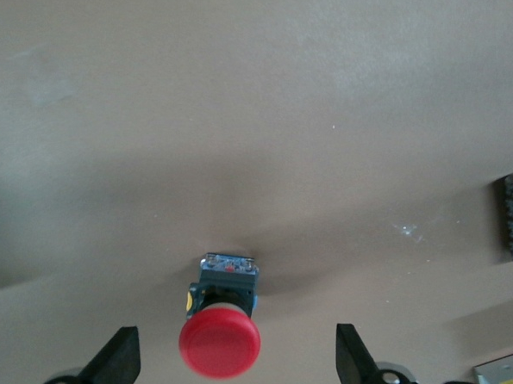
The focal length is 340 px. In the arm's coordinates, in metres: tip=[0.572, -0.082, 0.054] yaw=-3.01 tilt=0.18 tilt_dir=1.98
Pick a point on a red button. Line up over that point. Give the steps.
Red button: at (219, 342)
Going straight down, the gripper lands at: (239, 333)
Gap right in the picture: about -0.009 m
Gap up in the picture: about 0.002 m
Picture right, in the arm's axes = (cos(yaw), sin(yaw)) = (cos(-3.01), sin(-3.01)) = (-0.991, -0.131)
Picture up, in the arm's axes = (-sin(yaw), cos(yaw)) = (0.131, -0.991)
Move = gap right * picture right + gap up * picture up = -0.009 * (-0.991, -0.131) + 0.002 * (0.131, -0.991) = (0.009, -0.001) m
New position = tip + move = (0.572, -0.082) + (0.009, -0.001) = (0.581, -0.083) m
Distance to move = sqrt(0.009^2 + (-0.001)^2) = 0.009 m
Lined up before moving (within 0.02 m)? 0.009 < 0.02, so yes
